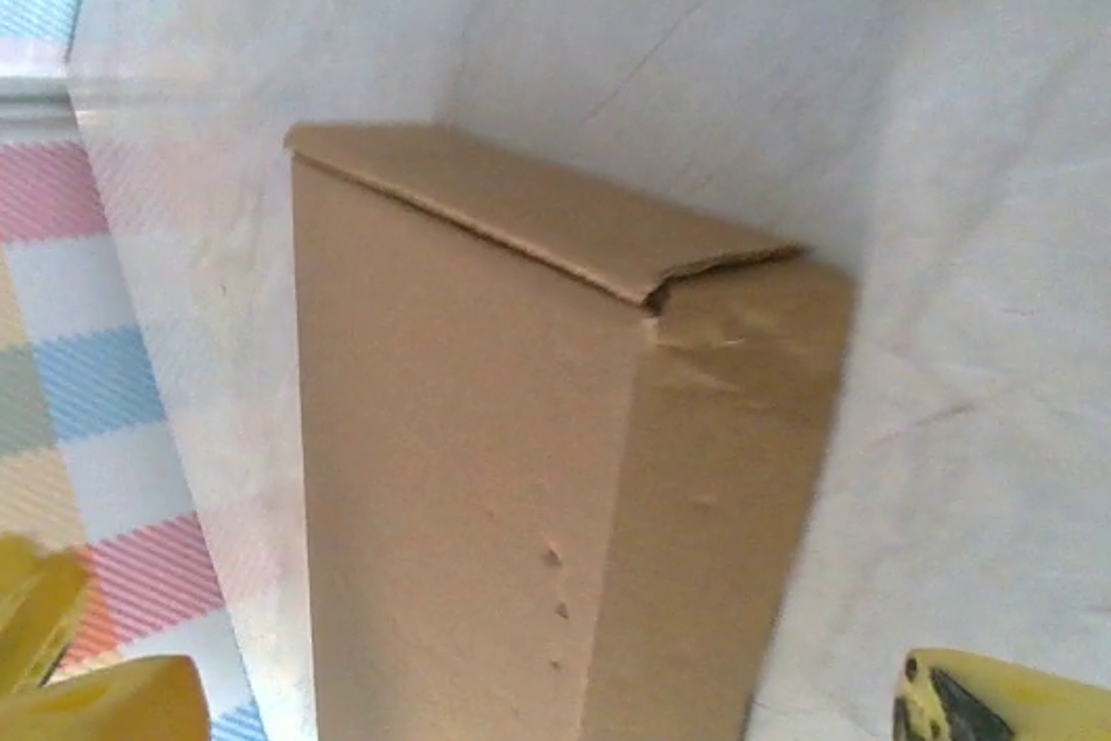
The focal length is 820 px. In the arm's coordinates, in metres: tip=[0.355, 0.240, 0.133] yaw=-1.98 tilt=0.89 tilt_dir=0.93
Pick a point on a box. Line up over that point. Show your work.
Box: at (503, 467)
Spot straight below the gripper: (1002, 447)
Gap right in the picture ≈ -0.095 m
Gap up in the picture ≈ -0.018 m
Picture right, in the arm's axes = (cos(yaw), sin(yaw)) = (cos(-1.98), sin(-1.98)) = (-0.398, -0.917)
Picture up, in the arm's axes = (-sin(yaw), cos(yaw)) = (0.917, -0.398)
Move = gap right × picture right + gap up × picture up = -0.095 × (-0.398, -0.917) + (-0.018) × (0.917, -0.398) = (0.021, 0.094) m
New position = tip + move = (0.355, 0.240) + (0.021, 0.094) = (0.376, 0.334) m
Length of the move = √(0.021² + 0.094²) = 0.096 m
Lined up already (within 0.02 m)? 0.096 ≥ 0.02, so no
